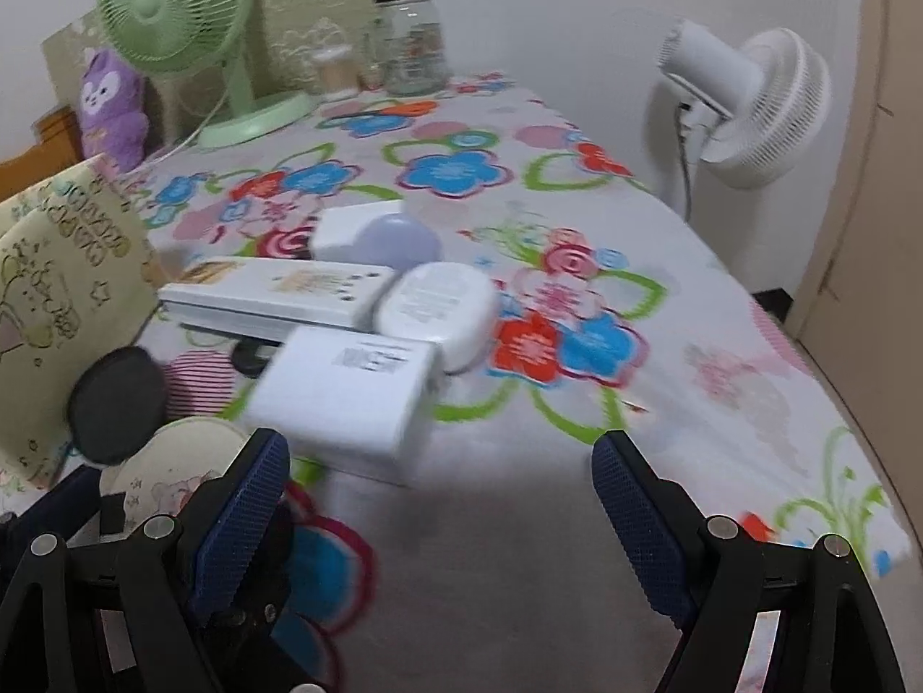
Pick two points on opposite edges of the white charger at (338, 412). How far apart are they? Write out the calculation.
True span: about 4.6 cm
Edges: (326, 464), (359, 333)
Apparent span = sqrt((359 - 326)^2 + (464 - 333)^2) = 135 px
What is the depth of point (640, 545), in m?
0.08
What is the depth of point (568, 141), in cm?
33.6
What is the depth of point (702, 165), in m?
0.58
